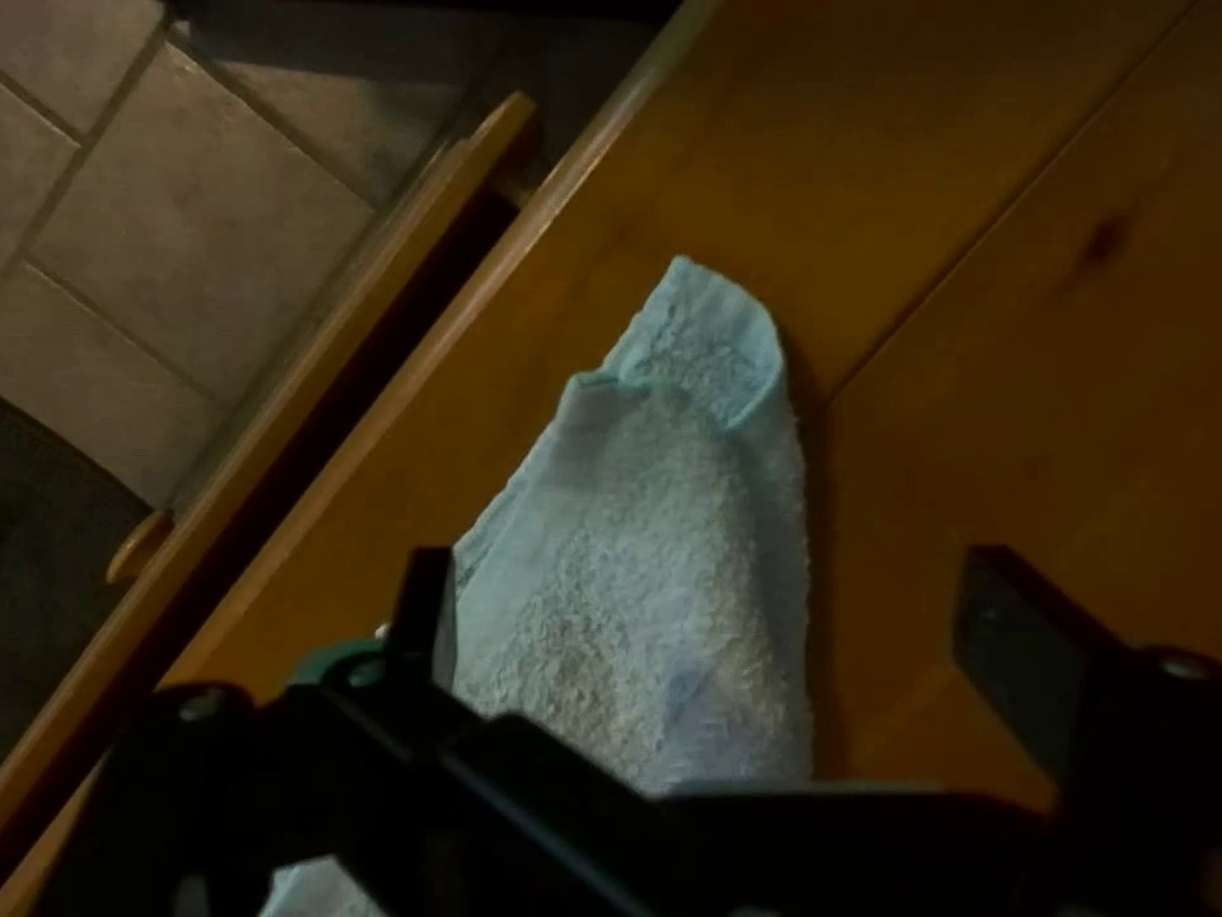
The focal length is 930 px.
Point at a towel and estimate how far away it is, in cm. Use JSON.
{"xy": [630, 559], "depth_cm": 24.6}
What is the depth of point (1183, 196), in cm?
22.5
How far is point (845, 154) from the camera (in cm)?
22.4
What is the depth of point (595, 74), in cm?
107.7
